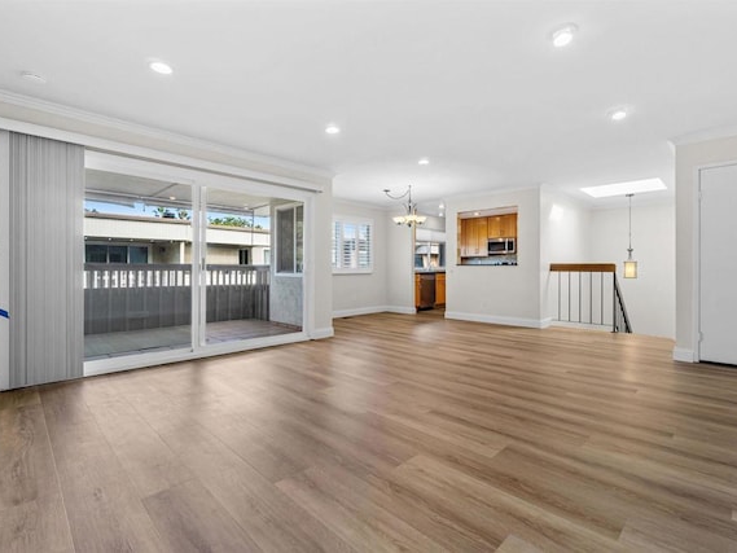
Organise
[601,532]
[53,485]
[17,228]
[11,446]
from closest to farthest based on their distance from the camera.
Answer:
[601,532]
[53,485]
[11,446]
[17,228]

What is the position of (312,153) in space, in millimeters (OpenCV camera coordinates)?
(-717, -1599, 4828)

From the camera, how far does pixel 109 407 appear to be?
9.32 feet

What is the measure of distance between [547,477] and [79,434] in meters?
2.77

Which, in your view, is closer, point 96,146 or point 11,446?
point 11,446

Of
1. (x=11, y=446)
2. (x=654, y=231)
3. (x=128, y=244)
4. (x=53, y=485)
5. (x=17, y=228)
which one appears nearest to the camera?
(x=53, y=485)

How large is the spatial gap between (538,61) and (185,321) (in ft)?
14.4

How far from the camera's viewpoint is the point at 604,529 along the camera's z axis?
144 cm

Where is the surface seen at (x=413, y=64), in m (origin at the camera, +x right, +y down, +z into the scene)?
(0.34, -1.56, 2.71)

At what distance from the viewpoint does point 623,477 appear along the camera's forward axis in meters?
1.81

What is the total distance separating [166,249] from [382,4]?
353cm

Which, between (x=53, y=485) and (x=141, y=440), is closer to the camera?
(x=53, y=485)

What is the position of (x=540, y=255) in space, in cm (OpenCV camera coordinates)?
(310, -37, 656)

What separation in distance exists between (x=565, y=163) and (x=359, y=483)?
5218mm

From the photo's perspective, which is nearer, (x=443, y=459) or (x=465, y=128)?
(x=443, y=459)

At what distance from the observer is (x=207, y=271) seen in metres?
4.59

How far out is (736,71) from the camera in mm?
2776

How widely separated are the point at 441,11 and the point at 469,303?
6.08 meters

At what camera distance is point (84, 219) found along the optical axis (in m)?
3.73

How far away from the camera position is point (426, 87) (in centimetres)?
305

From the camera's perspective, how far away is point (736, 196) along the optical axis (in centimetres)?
388

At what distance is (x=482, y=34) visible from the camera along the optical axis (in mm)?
2348

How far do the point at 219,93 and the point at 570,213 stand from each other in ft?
23.8
